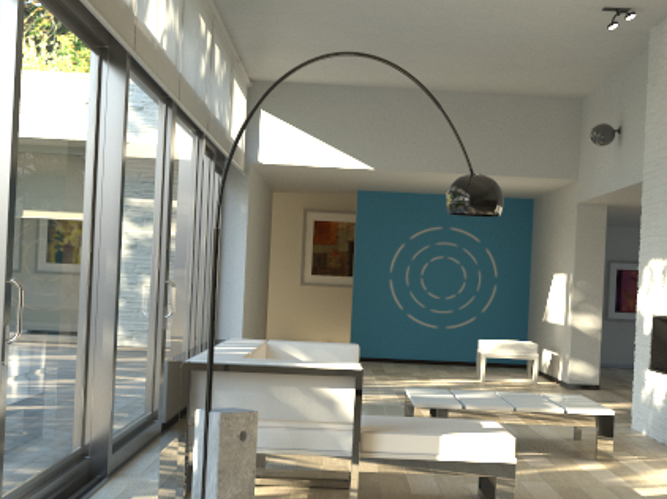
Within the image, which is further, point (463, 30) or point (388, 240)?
point (388, 240)

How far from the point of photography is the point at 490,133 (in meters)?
14.6

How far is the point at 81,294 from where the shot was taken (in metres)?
6.73

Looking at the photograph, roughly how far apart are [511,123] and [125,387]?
785cm

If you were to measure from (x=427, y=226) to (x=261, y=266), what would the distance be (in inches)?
87.7

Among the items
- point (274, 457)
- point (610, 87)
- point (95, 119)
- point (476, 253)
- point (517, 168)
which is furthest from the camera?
point (476, 253)

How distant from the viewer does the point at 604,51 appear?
11.7 metres

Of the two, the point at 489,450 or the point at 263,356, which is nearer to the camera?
the point at 489,450

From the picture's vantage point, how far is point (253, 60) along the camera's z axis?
13284mm

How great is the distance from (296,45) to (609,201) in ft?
12.5

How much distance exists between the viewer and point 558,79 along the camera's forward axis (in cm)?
1338

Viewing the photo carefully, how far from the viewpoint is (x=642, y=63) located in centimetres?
1161

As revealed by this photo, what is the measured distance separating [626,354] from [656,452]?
10.3 m

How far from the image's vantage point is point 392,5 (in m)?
10.3

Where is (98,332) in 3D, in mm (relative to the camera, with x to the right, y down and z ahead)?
(-1137, 406, 6911)

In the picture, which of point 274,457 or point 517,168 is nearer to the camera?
point 274,457

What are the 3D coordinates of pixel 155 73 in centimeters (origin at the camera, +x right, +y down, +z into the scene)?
(-97, -96, 777)

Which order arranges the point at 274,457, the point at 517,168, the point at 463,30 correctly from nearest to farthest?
the point at 274,457
the point at 463,30
the point at 517,168

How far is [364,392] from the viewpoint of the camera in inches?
510

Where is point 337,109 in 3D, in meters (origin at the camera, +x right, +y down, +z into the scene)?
(0.05, -1.45, 14.62)

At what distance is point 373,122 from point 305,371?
347 inches

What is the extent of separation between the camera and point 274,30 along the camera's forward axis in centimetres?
1162

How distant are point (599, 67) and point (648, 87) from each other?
78.8 inches
